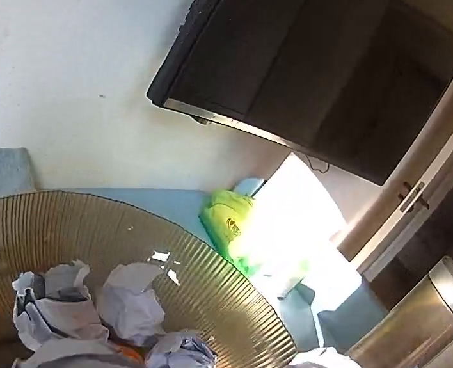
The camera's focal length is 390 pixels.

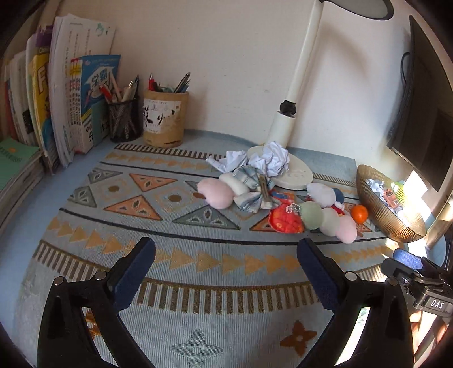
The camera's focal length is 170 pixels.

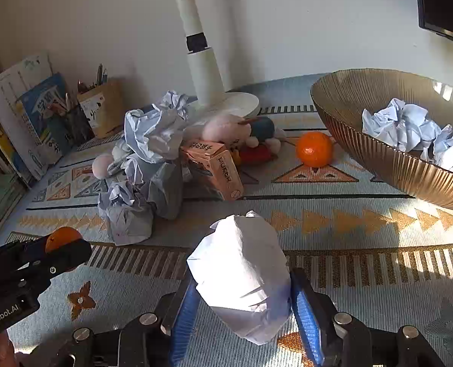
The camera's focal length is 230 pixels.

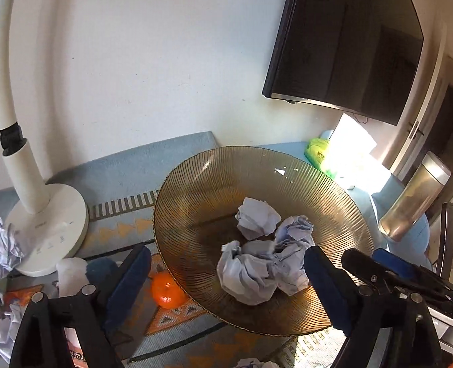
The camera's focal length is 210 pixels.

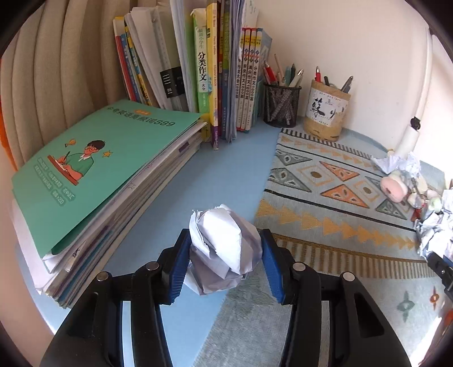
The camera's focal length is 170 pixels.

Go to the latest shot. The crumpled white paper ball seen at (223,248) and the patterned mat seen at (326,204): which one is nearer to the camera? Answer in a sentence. Weighing the crumpled white paper ball seen at (223,248) against the patterned mat seen at (326,204) for camera distance, the nearer is the crumpled white paper ball.
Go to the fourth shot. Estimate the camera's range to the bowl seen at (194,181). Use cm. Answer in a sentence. Relative to the camera, the bowl seen at (194,181) sits at a depth of 27.2 centimeters.
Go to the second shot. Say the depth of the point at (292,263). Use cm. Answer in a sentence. The camera is separated from the point at (292,263) by 19.0 centimeters.
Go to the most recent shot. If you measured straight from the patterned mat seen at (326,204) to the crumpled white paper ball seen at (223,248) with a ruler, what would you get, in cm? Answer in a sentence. In the real scene, the patterned mat seen at (326,204) and the crumpled white paper ball seen at (223,248) are separated by 16.4 centimeters, point to point.
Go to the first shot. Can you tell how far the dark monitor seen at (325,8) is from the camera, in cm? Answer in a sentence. In camera coordinates, the dark monitor seen at (325,8) has a depth of 34.5 centimeters.
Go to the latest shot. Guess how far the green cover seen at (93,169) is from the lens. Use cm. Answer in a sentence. The green cover seen at (93,169) is at a depth of 14.5 centimeters.
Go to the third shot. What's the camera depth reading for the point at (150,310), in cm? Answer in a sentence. From where the picture was taken, the point at (150,310) is about 15.0 centimeters away.
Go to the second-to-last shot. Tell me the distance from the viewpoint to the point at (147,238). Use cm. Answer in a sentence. The camera is separated from the point at (147,238) by 24.3 centimeters.
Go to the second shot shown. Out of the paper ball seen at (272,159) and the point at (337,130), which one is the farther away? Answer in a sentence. Comparing how far the paper ball seen at (272,159) and the point at (337,130) are from the camera, the farther is the point at (337,130).
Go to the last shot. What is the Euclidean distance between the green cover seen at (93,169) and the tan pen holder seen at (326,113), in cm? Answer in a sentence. The 3D distance between the green cover seen at (93,169) and the tan pen holder seen at (326,113) comes to 39.8 centimeters.
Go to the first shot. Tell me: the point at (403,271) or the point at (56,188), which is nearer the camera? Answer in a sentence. Out of the point at (403,271) and the point at (56,188), closest to the camera is the point at (56,188).
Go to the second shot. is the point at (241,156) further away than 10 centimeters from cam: Yes.
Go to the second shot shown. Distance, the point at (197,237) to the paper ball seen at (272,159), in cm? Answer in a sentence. The paper ball seen at (272,159) lies at a distance from the point at (197,237) of about 18.0 centimeters.
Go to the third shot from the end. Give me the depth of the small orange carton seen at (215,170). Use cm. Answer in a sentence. The photo places the small orange carton seen at (215,170) at a depth of 19.0 centimeters.
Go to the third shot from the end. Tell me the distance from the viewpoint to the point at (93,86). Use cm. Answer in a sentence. Looking through the camera, the point at (93,86) is about 44.7 centimeters away.
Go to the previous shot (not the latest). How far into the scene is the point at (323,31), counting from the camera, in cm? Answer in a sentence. In camera coordinates, the point at (323,31) has a depth of 23.4 centimeters.
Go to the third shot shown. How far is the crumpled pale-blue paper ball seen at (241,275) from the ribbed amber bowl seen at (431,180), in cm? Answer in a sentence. Taking depth into account, the crumpled pale-blue paper ball seen at (241,275) and the ribbed amber bowl seen at (431,180) are 13.2 centimeters apart.
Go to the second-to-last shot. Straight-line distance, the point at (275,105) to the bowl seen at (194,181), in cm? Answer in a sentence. The estimated distance from the bowl seen at (194,181) to the point at (275,105) is 28.8 centimeters.
